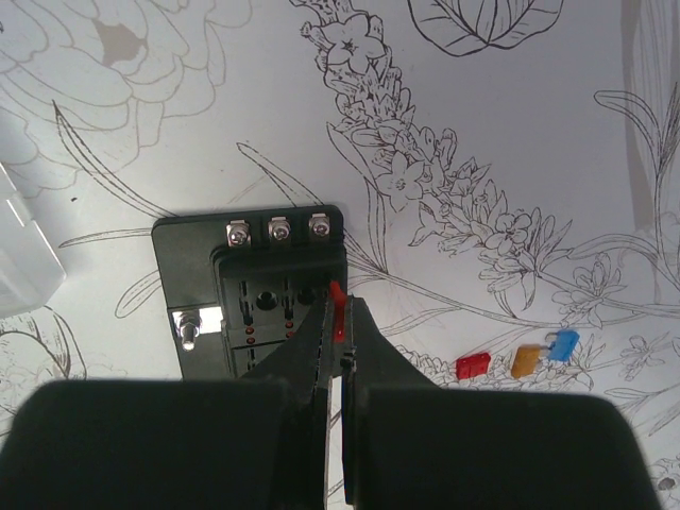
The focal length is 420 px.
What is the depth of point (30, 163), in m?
0.133
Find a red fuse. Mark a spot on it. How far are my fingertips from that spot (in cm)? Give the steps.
Where the fingertips would meet: at (327, 308), depth ≈ 14.9 cm
Red fuse: at (473, 366), depth ≈ 22.2 cm
Ahead = object depth − fingertip depth = 22.2 − 14.9 = 7.3 cm
Right of the fingertips ≈ 7.5 cm
Down from the fingertips ≈ 4.0 cm
Straight-line distance = √(ahead² + right² + down²) = √(7.3² + 7.5² + 4.0²) = 11.2 cm
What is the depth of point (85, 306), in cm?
15.8
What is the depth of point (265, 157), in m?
0.150
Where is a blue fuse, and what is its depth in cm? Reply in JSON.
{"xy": [565, 340], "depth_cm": 23.2}
